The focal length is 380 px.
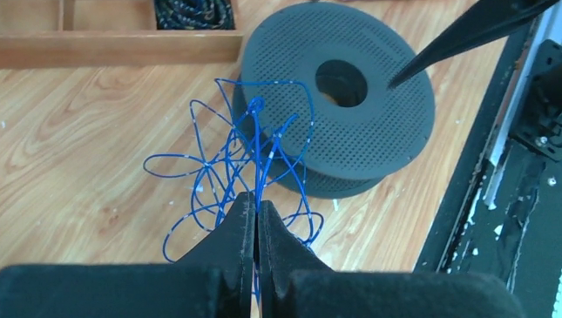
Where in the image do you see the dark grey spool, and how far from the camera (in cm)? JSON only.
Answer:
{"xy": [370, 132], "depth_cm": 35.6}

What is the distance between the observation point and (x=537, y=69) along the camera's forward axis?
541 mm

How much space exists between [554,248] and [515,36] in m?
0.31

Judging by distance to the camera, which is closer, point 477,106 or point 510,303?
point 510,303

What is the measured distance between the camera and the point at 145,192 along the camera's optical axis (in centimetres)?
34.8

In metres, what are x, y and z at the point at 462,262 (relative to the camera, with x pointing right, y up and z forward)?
(0.191, -0.110, 0.408)

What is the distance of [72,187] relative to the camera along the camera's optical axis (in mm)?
332

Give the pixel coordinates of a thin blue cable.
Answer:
[231, 159]

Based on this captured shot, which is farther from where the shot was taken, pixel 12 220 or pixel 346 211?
pixel 346 211

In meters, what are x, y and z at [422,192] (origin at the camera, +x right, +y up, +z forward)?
(0.156, -0.038, 0.427)

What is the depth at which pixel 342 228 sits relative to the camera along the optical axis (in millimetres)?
386

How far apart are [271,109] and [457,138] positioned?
259 millimetres

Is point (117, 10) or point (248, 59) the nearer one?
point (248, 59)

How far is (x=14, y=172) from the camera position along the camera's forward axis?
32.4 cm

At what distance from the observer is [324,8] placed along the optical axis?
1.315 ft

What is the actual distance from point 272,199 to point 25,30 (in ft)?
1.02

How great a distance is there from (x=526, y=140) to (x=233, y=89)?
37.1 centimetres

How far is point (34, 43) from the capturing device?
0.33m

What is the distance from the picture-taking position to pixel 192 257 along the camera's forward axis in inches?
3.36
